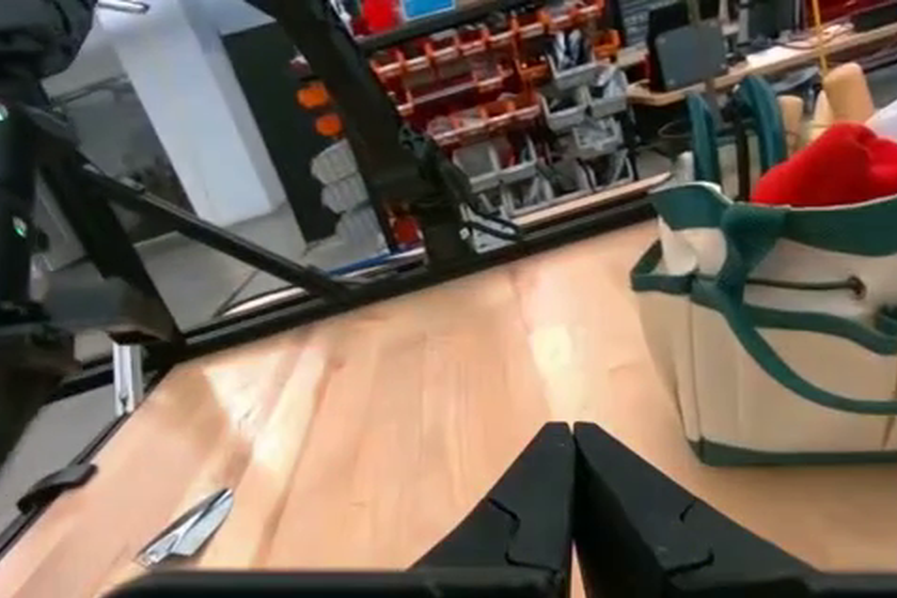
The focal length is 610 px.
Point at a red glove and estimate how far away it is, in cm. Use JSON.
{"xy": [852, 168], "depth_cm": 22.4}
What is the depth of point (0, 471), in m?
0.288
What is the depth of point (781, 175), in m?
0.249
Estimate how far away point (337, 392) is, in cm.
54.4
